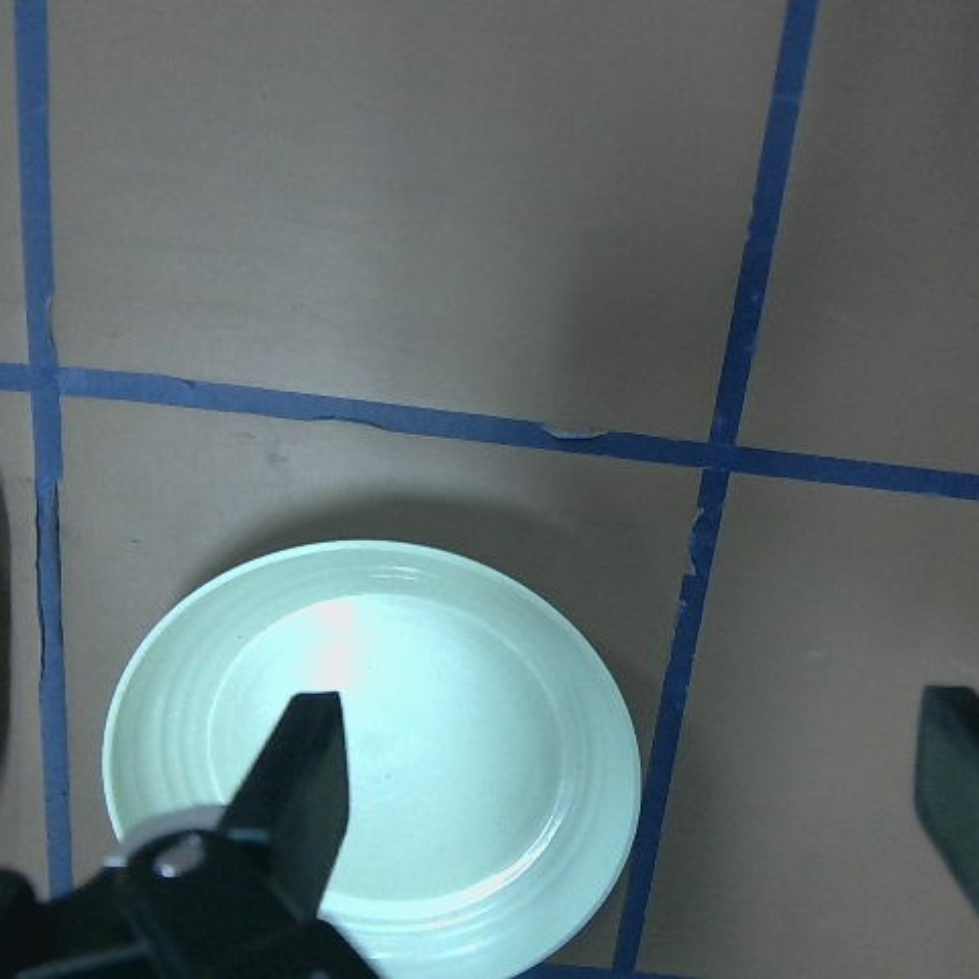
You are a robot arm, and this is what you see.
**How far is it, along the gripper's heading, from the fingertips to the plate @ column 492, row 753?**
About 19.0 centimetres

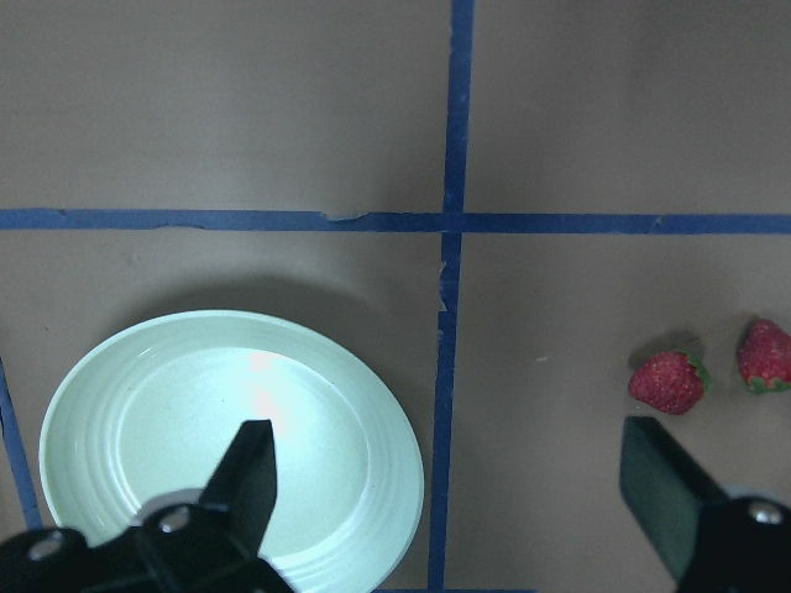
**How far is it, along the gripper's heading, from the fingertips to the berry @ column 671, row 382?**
About 12.0 centimetres

